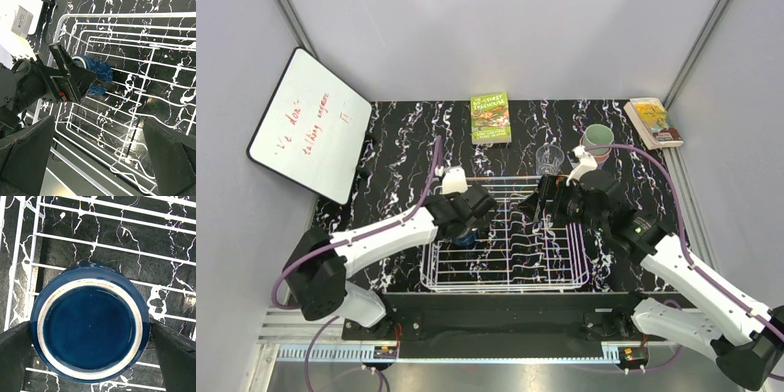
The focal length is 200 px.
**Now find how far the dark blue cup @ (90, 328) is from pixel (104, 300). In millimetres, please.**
21 mm

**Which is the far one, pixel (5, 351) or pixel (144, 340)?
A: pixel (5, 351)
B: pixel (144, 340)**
B

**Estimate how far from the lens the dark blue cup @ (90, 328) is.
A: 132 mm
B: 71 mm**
A

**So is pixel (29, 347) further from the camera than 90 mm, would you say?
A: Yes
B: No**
A

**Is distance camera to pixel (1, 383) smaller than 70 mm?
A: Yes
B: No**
B

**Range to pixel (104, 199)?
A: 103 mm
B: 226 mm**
B

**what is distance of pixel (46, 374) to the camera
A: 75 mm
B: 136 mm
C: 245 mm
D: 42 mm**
C

